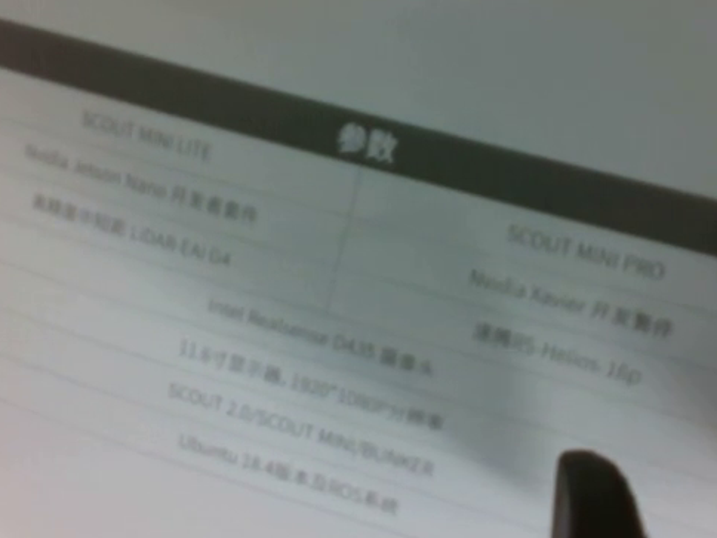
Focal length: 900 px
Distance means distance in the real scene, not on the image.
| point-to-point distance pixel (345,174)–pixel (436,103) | 0.016 metres |
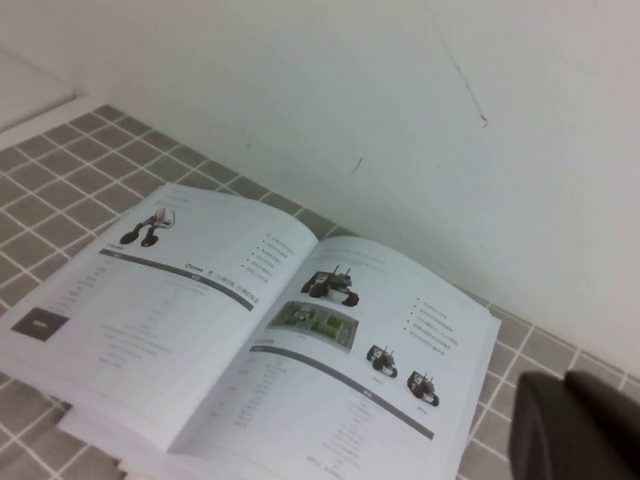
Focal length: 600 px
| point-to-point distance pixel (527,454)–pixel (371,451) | 0.391 metres |
